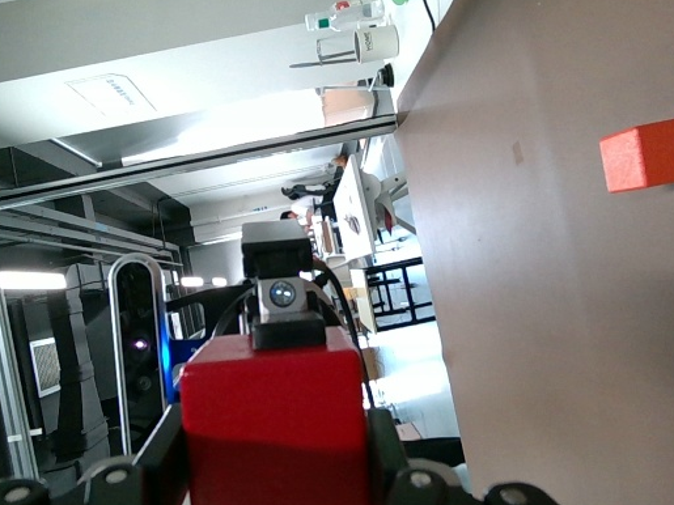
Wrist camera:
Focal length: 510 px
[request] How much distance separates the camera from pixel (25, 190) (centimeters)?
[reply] ~134.2 cm
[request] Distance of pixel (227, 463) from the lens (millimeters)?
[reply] ~151 mm
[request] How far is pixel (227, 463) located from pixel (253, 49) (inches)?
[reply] ~117.2 in
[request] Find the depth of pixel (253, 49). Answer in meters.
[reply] ~2.833 m
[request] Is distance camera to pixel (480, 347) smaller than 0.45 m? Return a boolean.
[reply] false
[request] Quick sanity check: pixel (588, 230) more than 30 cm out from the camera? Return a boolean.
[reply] true
